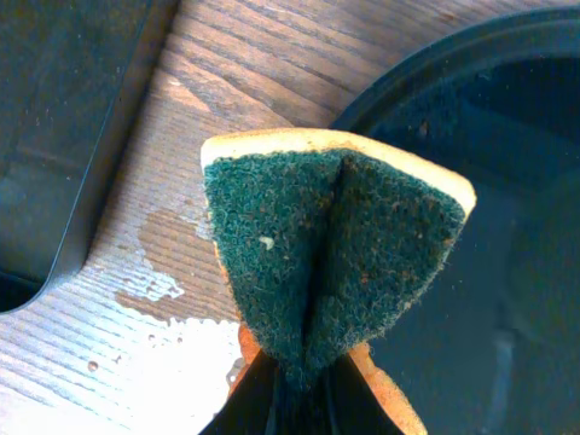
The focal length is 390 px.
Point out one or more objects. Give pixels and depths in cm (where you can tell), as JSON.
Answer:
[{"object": "folded sponge", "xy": [336, 242], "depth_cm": 7.5}, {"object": "water drops", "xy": [158, 296]}]

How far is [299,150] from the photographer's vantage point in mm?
71

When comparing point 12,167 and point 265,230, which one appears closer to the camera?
point 265,230

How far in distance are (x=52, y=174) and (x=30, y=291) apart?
2.46 inches

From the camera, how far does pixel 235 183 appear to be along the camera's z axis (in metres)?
0.071

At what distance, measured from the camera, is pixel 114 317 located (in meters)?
0.214

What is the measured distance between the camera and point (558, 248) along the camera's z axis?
0.216 metres

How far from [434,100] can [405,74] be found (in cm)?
2.8

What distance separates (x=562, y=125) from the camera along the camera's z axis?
0.218 meters

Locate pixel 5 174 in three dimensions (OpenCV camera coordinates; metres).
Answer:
(-0.153, -0.023, 0.214)

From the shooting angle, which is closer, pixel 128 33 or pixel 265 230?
pixel 265 230

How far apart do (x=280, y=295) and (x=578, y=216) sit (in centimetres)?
21.9

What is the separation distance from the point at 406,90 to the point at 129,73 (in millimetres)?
140

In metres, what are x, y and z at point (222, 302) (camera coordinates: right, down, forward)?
(-0.036, 0.047, 0.215)

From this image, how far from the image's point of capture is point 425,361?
0.213 m

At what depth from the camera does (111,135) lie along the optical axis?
0.622 feet

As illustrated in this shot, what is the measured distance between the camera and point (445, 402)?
212 mm
